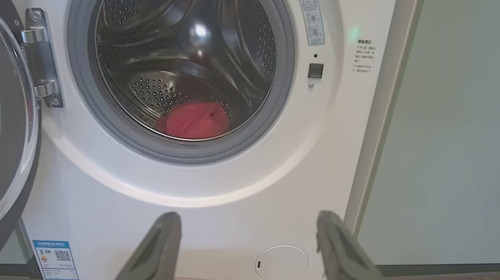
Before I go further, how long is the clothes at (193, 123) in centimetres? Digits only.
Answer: 11.2
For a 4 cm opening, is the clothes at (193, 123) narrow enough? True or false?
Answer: False.
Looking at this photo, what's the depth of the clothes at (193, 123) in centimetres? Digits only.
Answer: 57.9
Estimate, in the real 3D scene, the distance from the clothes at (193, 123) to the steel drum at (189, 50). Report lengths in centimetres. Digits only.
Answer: 11.6
